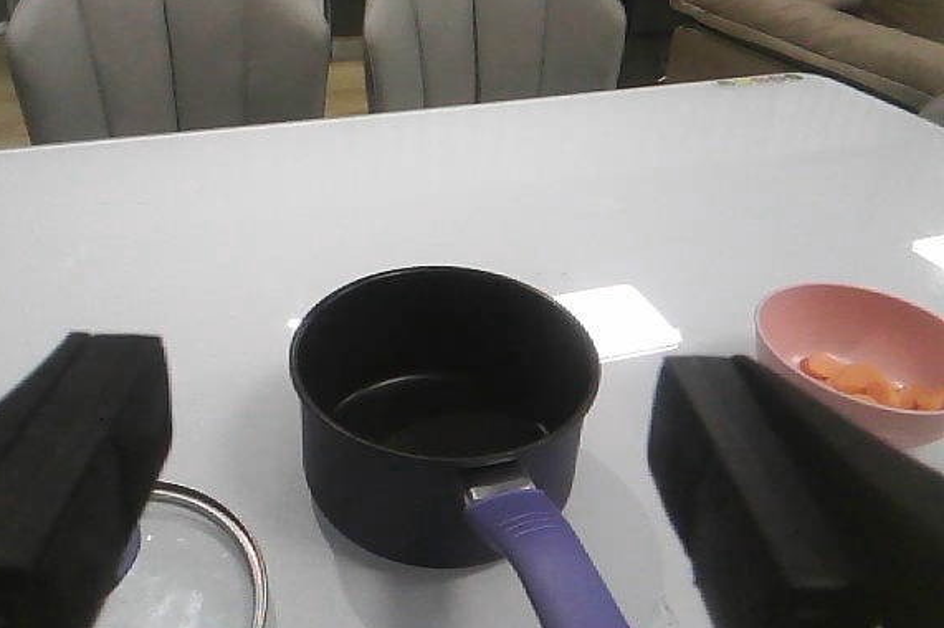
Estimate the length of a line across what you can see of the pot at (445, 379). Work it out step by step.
Actual span ≈ 14.4 cm
Edges: (308, 481), (577, 446)
Apparent span = √((577 − 308)² + (481 − 446)²) = 271 px
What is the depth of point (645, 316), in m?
0.621
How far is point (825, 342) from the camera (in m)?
0.566
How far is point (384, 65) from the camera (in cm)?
129.3
